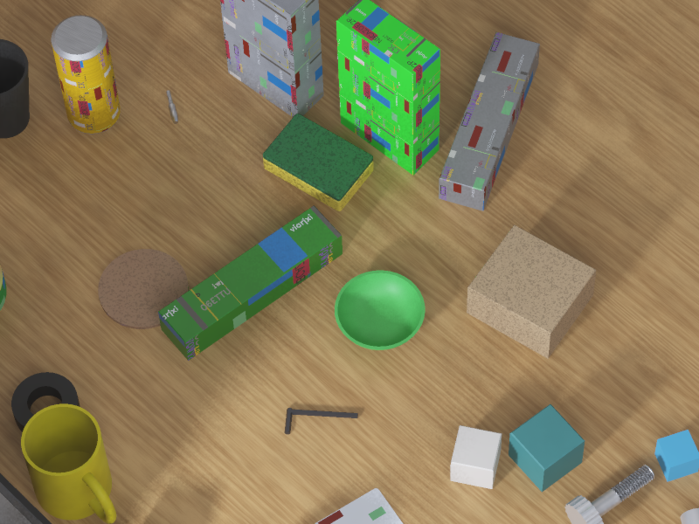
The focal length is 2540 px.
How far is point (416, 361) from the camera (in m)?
2.373
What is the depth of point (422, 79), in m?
2.350
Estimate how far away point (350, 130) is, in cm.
250.5
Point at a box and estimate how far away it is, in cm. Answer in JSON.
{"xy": [530, 291], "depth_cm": 235.1}
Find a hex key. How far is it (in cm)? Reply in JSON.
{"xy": [314, 413], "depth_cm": 234.3}
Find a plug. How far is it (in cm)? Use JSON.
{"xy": [172, 108], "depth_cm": 251.4}
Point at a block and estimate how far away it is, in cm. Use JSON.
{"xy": [546, 447], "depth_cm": 227.3}
